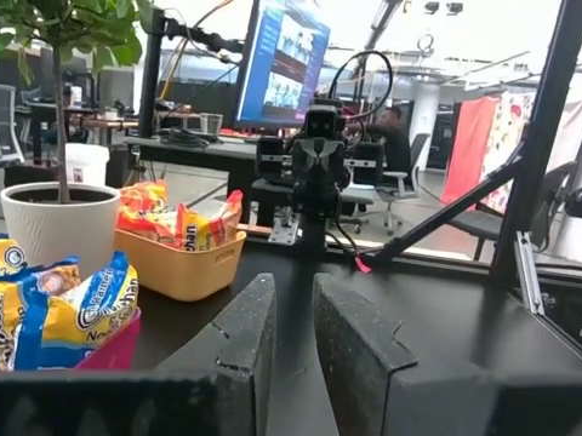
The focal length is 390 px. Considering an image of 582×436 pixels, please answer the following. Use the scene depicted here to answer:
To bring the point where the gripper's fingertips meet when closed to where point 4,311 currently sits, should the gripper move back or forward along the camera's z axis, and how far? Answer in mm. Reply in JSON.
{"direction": "forward", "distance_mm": 148}

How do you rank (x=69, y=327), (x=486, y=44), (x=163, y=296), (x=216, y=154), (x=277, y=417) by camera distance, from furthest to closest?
1. (x=486, y=44)
2. (x=216, y=154)
3. (x=163, y=296)
4. (x=277, y=417)
5. (x=69, y=327)

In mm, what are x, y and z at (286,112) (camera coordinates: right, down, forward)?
(-17, -358, 1334)

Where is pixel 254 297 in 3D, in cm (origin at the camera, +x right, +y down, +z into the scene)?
(-0.8, 1.8, 8.7)

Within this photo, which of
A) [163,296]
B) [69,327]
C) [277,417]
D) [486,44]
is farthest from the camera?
[486,44]

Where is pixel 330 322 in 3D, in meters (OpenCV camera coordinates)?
(0.009, 0.023, 0.087)

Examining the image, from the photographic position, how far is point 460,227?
2.071 meters

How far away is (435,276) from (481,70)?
4671mm

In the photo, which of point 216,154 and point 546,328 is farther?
point 216,154

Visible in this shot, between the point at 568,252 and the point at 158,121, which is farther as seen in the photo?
the point at 568,252

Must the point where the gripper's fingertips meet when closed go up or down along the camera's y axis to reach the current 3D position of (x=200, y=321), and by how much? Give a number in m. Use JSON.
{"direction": "down", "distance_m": 0.108}

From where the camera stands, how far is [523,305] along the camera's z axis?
2.184 ft

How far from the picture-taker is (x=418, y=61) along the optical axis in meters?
4.739

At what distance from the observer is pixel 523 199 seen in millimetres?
720

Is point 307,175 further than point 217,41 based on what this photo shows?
No

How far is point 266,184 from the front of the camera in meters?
1.168

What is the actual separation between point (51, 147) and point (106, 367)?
14.542 feet

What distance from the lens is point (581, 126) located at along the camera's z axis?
12.048 feet

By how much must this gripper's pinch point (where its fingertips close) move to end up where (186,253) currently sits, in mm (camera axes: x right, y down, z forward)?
(-133, 25, 373)

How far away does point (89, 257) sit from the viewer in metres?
0.442

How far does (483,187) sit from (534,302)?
20.6 centimetres

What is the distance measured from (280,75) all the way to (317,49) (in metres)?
0.322

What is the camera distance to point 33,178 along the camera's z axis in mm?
3566

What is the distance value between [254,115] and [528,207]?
0.698 m

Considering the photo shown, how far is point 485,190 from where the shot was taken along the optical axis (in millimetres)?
717

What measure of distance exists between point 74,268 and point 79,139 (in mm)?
4442

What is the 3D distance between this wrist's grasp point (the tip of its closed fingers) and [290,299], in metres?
0.468
